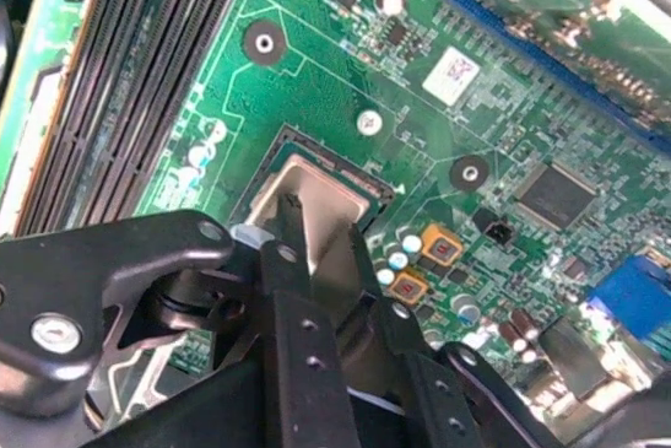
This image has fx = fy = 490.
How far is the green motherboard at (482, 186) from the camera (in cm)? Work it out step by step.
Physical span ≈ 15.7 cm
Opposite edges: (203, 66), (633, 252)
Span in the image = √((633 - 203)² + (252 - 66)²) = 469 px
Depth = focal length × physical span / span in the image = 490 × 15.7 / 469 = 16.4 cm
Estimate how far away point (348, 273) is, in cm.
13.9
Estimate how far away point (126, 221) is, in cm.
9.7
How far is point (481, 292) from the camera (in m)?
0.18
